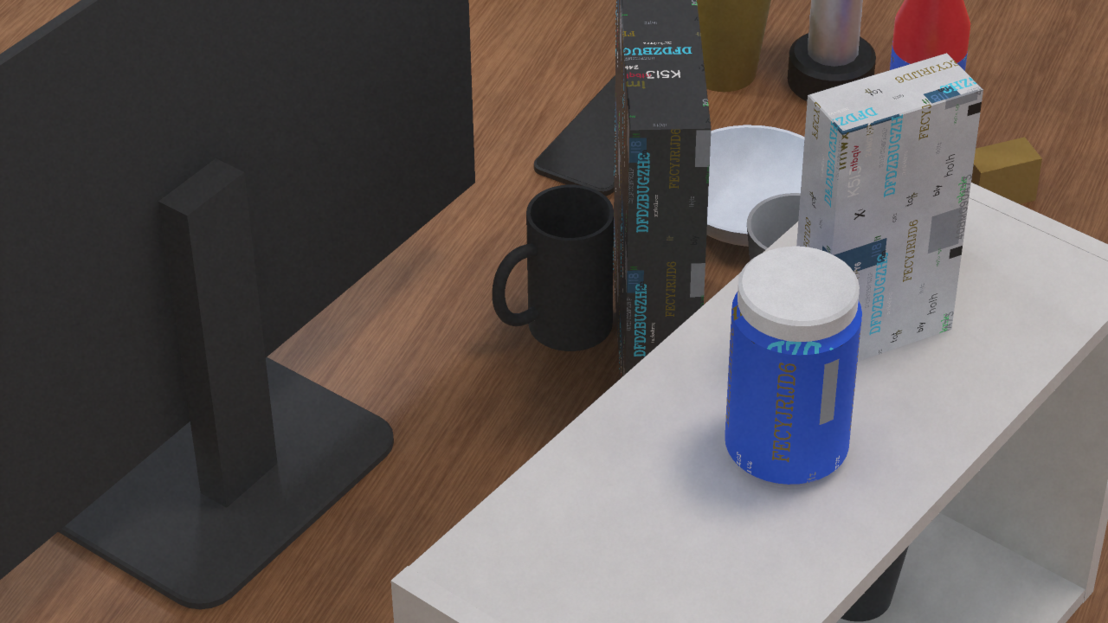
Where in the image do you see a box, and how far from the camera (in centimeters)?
(893, 193), 141.3 centimeters

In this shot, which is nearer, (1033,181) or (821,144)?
(821,144)

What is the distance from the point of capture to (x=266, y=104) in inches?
66.57

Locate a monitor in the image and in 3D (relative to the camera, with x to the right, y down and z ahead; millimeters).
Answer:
[204,264], at (-229, -31, 1659)

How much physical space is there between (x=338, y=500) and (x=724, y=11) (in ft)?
1.863

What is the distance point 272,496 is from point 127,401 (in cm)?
15.8

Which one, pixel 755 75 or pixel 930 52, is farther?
pixel 755 75

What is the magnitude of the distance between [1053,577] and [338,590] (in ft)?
1.616

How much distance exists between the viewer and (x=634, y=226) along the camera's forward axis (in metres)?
1.710

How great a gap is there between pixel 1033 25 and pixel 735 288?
2.658ft

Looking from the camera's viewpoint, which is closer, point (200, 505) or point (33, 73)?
point (33, 73)

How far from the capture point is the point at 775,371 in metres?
1.356

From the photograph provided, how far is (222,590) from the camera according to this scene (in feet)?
5.721

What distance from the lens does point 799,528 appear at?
1.393 metres

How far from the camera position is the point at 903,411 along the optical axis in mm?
1461

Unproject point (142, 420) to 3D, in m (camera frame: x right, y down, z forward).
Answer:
(-0.279, 0.074, 1.720)

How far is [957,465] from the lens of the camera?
1.428 m

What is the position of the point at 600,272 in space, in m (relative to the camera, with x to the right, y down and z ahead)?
(0.035, -0.029, 1.894)

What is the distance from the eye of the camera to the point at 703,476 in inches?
56.03
